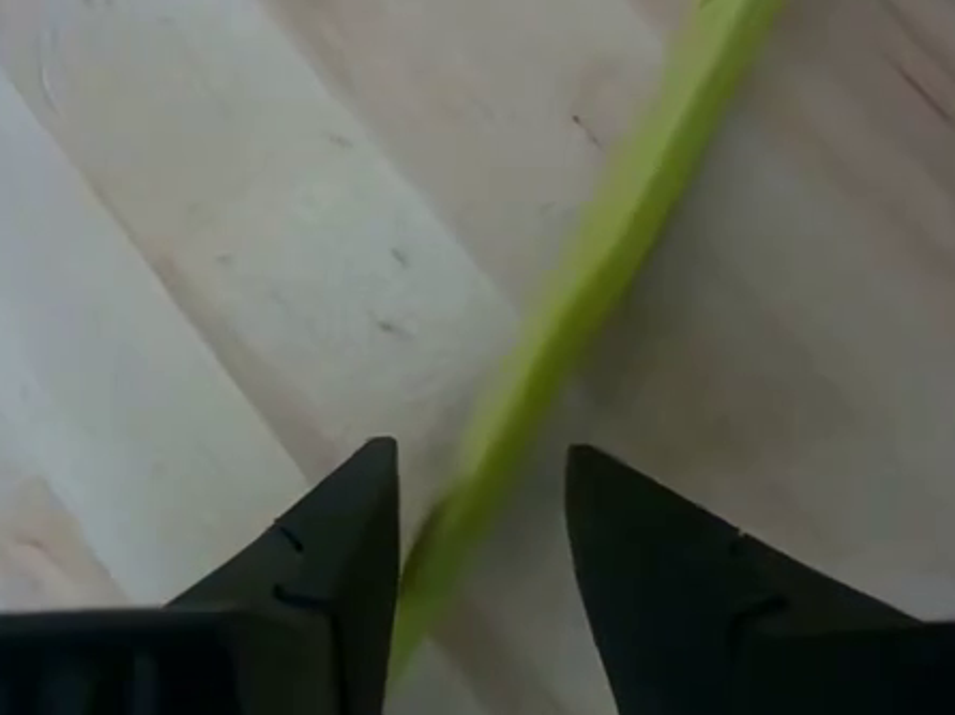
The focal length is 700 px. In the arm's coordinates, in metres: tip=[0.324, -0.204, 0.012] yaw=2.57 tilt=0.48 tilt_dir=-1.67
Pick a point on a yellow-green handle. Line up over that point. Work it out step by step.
Yellow-green handle: pixel (474, 465)
Where the gripper would land: (491, 474)
Error right in the image ≈ -0.002 m
Error up in the image ≈ 0.001 m
Image right, in the arm's axes = (cos(yaw), sin(yaw)) = (cos(2.57), sin(2.57)) = (-0.841, 0.541)
Image up, in the arm's axes = (-sin(yaw), cos(yaw)) = (-0.541, -0.841)
Move = error right * image right + error up * image up = -0.002 * (-0.841, 0.541) + 0.001 * (-0.541, -0.841) = (0.001, -0.002) m
Goal = tip + move = (0.324, -0.204) + (0.001, -0.002) = (0.325, -0.206) m
Length of the move = sqrt(0.001^2 + (-0.002)^2) = 0.002 m
Lined up already (within 0.02 m)? 0.002 < 0.02, so yes
